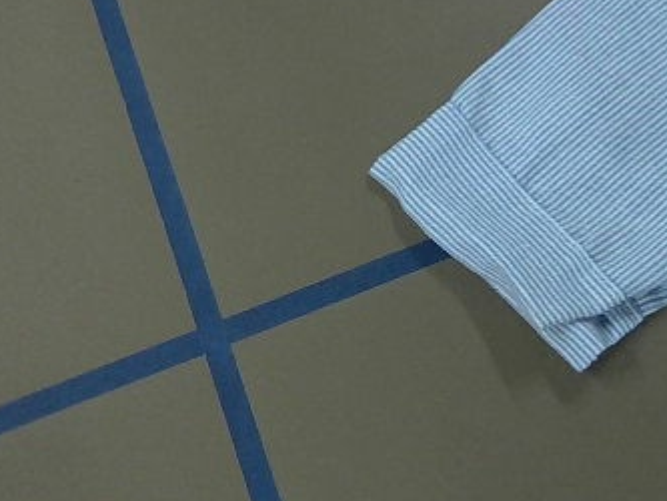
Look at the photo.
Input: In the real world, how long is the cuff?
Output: I'd put the cuff at 4.4 inches.
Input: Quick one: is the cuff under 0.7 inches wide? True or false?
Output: False
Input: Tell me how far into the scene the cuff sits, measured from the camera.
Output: It's 14.3 inches away.
